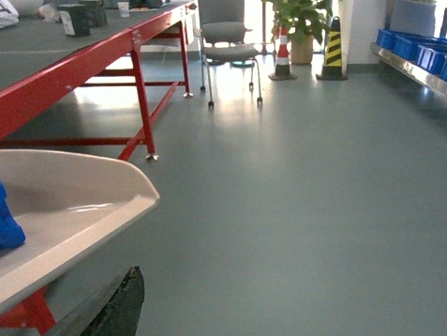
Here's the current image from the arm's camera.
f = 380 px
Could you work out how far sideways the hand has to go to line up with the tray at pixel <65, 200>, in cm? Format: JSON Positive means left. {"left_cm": 16.9}
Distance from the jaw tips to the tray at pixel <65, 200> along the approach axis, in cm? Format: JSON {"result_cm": 18.0}
